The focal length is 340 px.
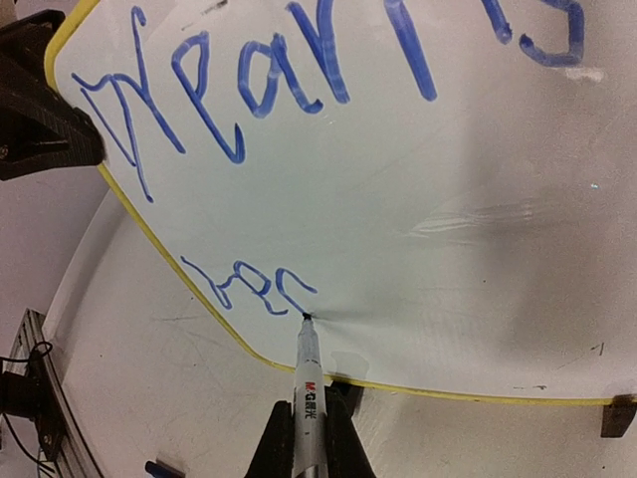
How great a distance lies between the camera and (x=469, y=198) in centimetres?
7.9

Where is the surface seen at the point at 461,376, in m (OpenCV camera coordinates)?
(0.070, 0.063, 0.141)

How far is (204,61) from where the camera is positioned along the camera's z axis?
0.077 metres

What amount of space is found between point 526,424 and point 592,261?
12.1 centimetres

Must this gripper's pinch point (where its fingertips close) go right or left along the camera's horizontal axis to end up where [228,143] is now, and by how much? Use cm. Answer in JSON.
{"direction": "left", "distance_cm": 2.6}

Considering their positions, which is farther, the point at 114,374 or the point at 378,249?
the point at 114,374

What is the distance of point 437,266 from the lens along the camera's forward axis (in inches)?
3.90

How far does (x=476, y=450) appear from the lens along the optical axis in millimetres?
150

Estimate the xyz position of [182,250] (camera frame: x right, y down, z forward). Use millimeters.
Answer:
(-59, 4, 151)

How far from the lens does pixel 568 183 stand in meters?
0.064

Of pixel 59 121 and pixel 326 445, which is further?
pixel 59 121

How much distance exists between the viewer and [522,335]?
0.347 ft

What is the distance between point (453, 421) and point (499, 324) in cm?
9.3

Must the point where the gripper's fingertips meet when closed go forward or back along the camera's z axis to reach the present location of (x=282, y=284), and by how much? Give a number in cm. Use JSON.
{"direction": "forward", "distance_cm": 4.4}

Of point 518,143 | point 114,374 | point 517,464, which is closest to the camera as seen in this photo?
point 518,143

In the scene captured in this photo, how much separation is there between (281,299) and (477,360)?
3.50 inches

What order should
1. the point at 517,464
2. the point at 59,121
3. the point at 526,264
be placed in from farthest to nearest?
the point at 517,464, the point at 59,121, the point at 526,264

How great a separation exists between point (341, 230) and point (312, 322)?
5.8 centimetres

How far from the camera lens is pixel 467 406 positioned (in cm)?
16.3

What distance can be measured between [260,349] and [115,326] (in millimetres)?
258

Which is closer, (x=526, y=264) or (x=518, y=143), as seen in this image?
(x=518, y=143)

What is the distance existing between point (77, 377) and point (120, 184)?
0.381m

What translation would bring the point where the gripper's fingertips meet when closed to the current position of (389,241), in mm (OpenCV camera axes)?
(21, -51, 6)

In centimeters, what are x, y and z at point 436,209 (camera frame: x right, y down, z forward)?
(3.3, -0.8, 8.5)

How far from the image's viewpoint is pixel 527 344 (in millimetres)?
108

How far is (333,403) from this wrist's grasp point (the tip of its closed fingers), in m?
0.005

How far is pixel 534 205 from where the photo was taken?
72mm
